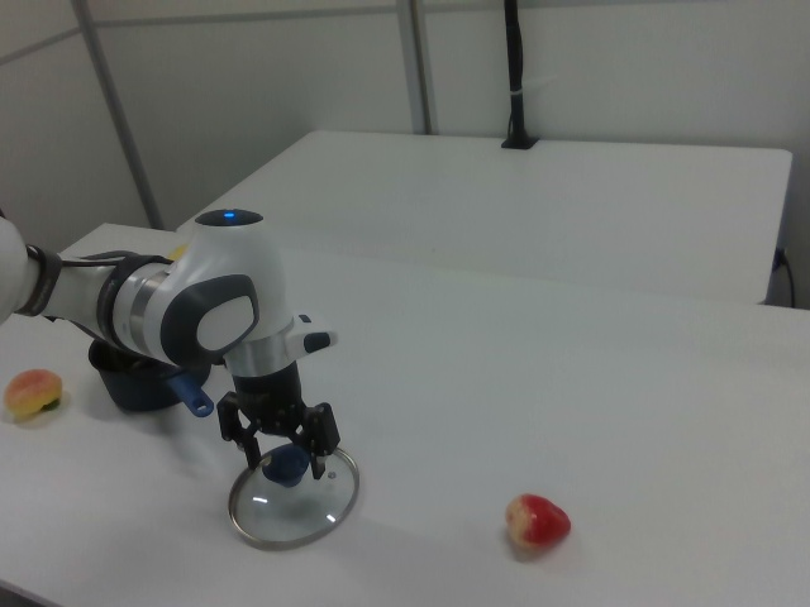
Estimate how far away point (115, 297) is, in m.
0.75
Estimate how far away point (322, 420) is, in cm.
88.8
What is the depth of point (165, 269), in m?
0.75
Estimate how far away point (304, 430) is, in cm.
92.8
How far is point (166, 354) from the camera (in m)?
0.73
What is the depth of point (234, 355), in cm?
83.3
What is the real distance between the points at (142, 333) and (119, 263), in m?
0.09
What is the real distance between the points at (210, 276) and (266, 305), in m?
0.08
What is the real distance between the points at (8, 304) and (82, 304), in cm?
19.4
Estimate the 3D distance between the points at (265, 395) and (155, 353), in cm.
15.9
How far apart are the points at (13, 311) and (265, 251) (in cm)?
26.6
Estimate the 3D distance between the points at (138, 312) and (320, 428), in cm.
26.0
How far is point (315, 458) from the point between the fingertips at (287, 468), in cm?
5.8
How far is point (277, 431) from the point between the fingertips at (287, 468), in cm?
7.0
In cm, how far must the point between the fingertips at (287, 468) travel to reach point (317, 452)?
7.2
